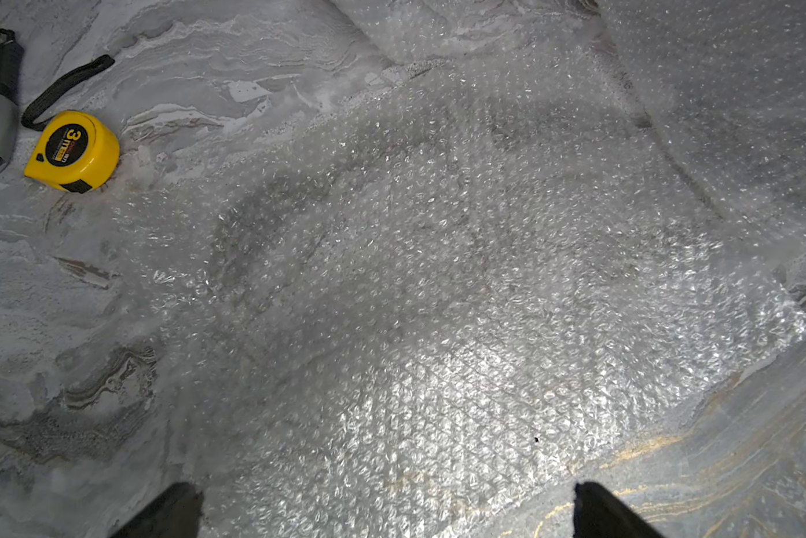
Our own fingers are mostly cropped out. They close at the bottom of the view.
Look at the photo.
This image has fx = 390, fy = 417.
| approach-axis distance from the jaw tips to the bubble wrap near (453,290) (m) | 0.198 |
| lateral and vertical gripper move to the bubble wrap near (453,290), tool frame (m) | 0.047 right, 0.042 down |
